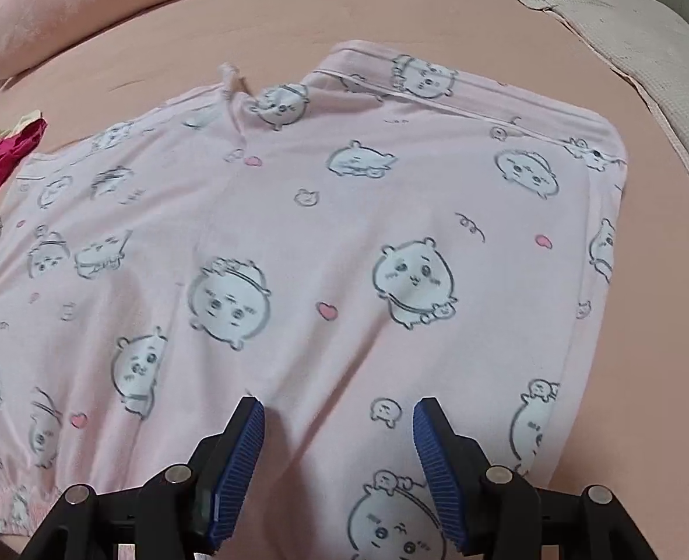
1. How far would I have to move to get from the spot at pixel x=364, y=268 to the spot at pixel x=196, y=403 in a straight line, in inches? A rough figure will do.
3 inches
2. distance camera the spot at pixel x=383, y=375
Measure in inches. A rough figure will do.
5 inches
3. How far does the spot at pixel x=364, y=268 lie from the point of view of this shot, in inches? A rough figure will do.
6 inches
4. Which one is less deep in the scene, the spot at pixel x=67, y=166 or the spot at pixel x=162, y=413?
the spot at pixel x=162, y=413
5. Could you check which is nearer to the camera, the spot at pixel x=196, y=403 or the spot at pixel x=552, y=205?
the spot at pixel x=196, y=403
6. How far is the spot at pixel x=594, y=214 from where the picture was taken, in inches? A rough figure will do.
6 inches
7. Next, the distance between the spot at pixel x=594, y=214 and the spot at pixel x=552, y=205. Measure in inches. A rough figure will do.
1 inch
